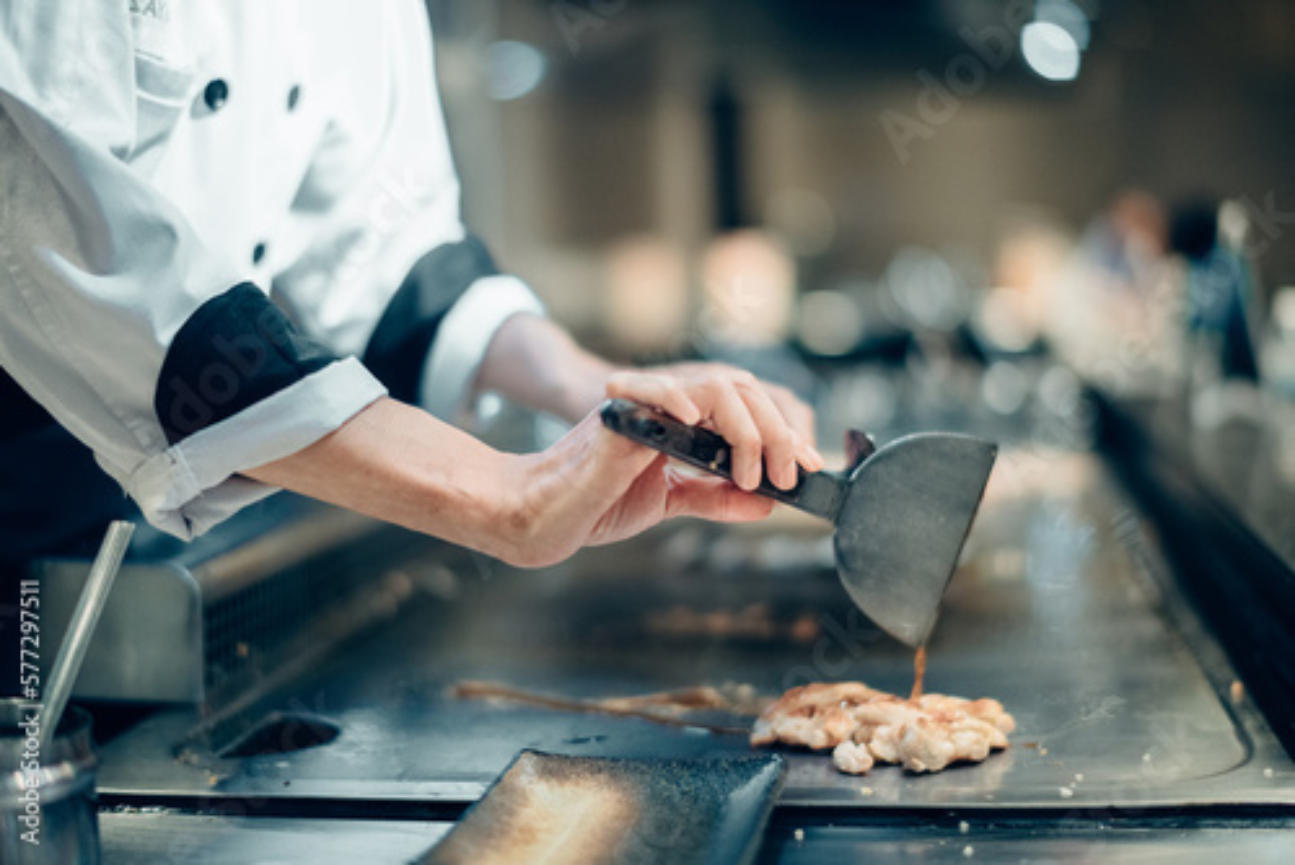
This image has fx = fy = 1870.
[request] What is the longest measurement of the cooked food on griddle?
[reply] Roughly 158 millimeters
[request] For my lab report, what is the width of the metal spatula?
[reply] Roughly 90 millimeters
[request] In the actual world, the cooked food on griddle near x=884, y=726 is how far from the metal spatula near x=866, y=508?
[reply] Roughly 159 millimeters
